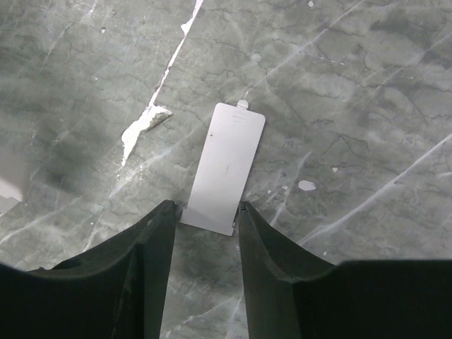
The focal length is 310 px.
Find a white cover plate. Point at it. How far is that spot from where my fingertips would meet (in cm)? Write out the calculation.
Where the fingertips would meet: at (204, 206), depth: about 14.9 cm
White cover plate: at (234, 131), depth: about 14.5 cm
Ahead = object depth - fingertip depth = 14.5 - 14.9 = -0.4 cm
Right of the fingertips: about 1.4 cm
Down from the fingertips: about -3.6 cm
Straight-line distance = sqrt(ahead^2 + right^2 + down^2) = sqrt((-0.4)^2 + 1.4^2 + (-3.6)^2) = 3.9 cm
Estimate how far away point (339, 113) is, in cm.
14.3
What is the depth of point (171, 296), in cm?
16.4
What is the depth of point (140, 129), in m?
0.146
